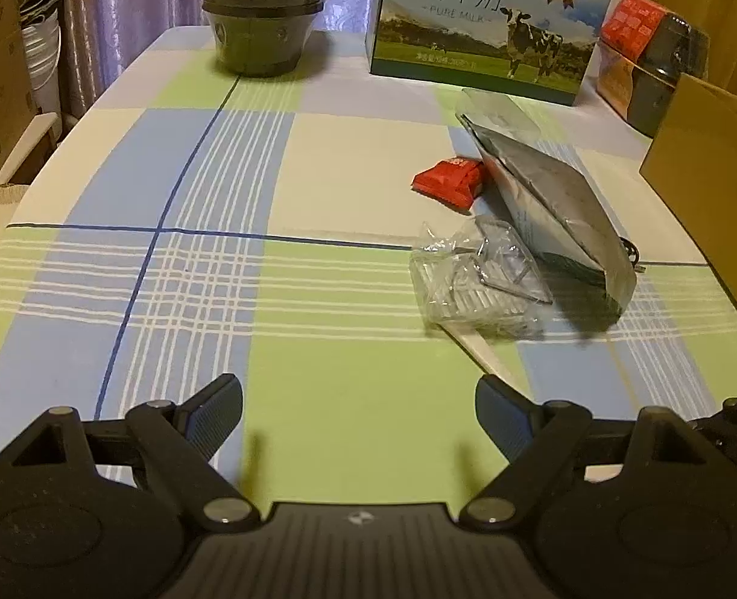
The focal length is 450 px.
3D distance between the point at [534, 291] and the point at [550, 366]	5.3 centimetres.
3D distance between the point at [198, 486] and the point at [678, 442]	9.5 centimetres.
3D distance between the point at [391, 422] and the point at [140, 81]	43.1 centimetres.
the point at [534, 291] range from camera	26.9 centimetres.
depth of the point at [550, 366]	23.9 centimetres.
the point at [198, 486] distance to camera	6.7 centimetres.
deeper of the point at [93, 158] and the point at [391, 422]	The point at [93, 158].
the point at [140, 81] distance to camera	39.9 centimetres.
